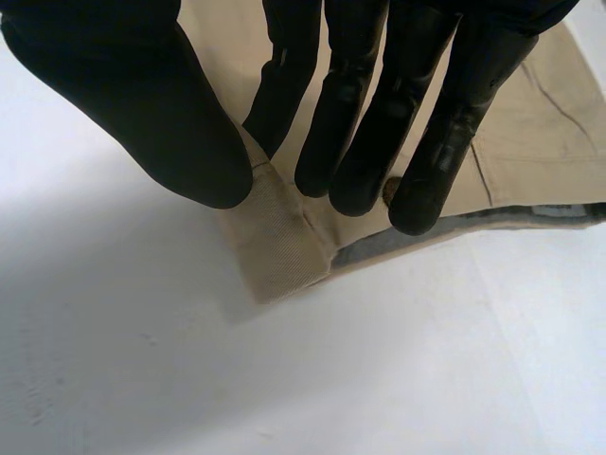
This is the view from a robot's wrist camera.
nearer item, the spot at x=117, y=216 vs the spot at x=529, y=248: The spot at x=117, y=216
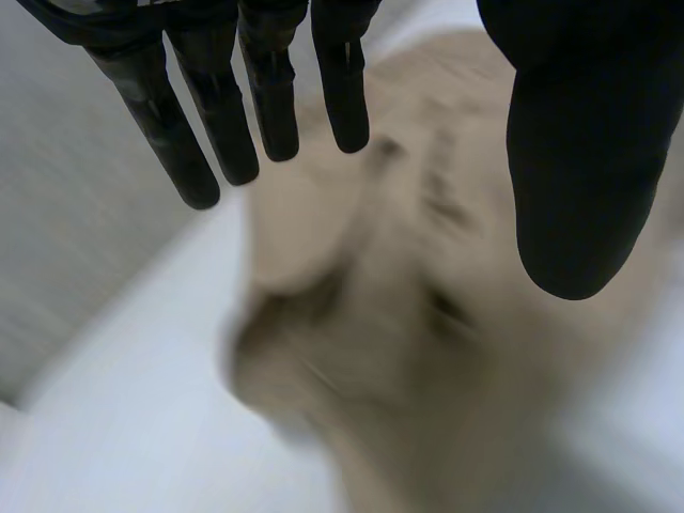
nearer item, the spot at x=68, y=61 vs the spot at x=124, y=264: The spot at x=68, y=61
